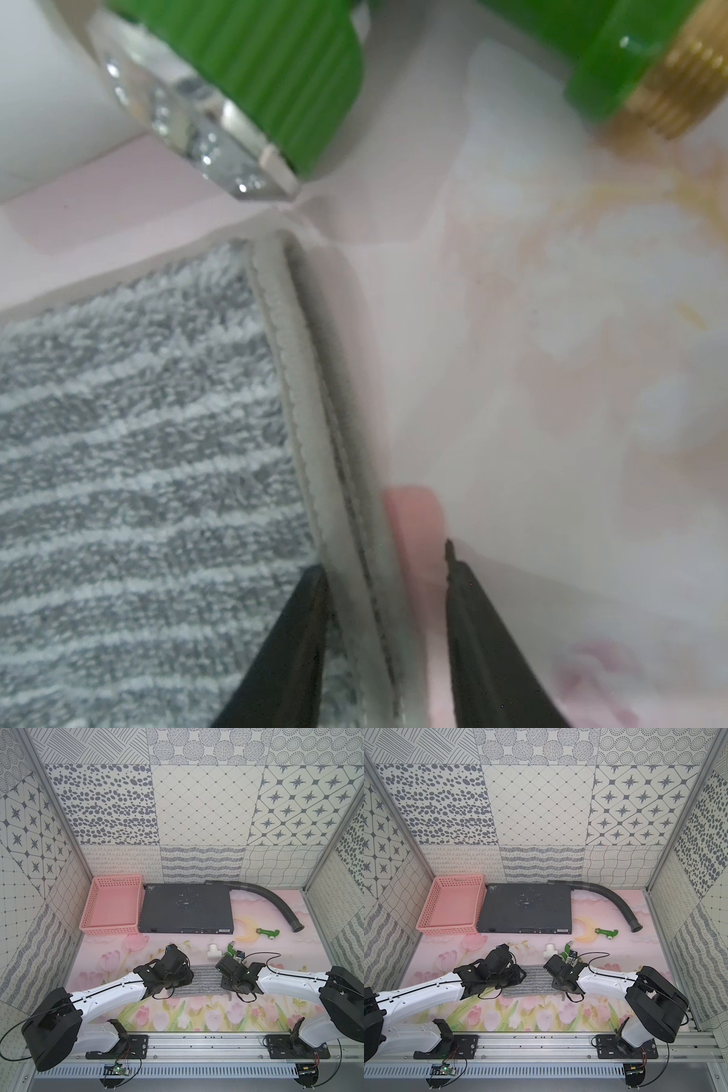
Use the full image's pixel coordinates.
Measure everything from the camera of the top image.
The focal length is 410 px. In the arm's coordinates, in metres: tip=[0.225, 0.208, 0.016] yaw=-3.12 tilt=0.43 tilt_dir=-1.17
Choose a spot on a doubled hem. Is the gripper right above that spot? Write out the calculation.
Doubled hem: at (309, 442)
Spot straight below the gripper: (385, 583)
Offset right in the picture ≈ -0.015 m
Offset up in the picture ≈ 0.034 m
Picture right, in the arm's axes = (cos(yaw), sin(yaw)) = (cos(-3.12), sin(-3.12)) = (-1.000, -0.022)
Picture up, in the arm's axes = (-sin(yaw), cos(yaw)) = (0.022, -1.000)
Move = offset right × picture right + offset up × picture up = -0.015 × (-1.000, -0.022) + 0.034 × (0.022, -1.000) = (0.016, -0.034) m
Goal = tip + move = (0.225, 0.208) + (0.016, -0.034) = (0.241, 0.174) m
Distance to move = √(0.016² + (-0.034)²) = 0.038 m
Lined up (within 0.02 m)? 0.038 ≥ 0.02, so no
